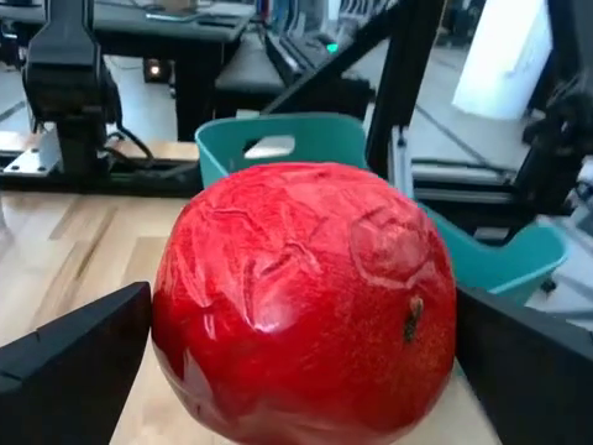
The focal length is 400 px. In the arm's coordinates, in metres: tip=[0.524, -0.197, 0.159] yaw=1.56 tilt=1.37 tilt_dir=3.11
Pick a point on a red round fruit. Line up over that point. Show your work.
Red round fruit: at (310, 297)
Going straight down, the gripper lands at: (299, 296)
Offset right in the image ≈ -0.003 m
Offset up in the image ≈ -0.025 m
Image right, in the arm's axes = (cos(yaw), sin(yaw)) = (cos(1.56), sin(1.56)) = (0.011, 1.000)
Image up, in the arm's axes = (-sin(yaw), cos(yaw)) = (-1.000, 0.011)
Move = offset right × image right + offset up × image up = -0.003 × (0.011, 1.000) + (-0.025) × (-1.000, 0.011) = (0.025, -0.003) m
New position = tip + move = (0.524, -0.197) + (0.025, -0.003) = (0.549, -0.200) m
Length of the move = √(0.025² + (-0.003)²) = 0.025 m
Lined up before the move (within 0.02 m)? 0.025 ≥ 0.02, so no
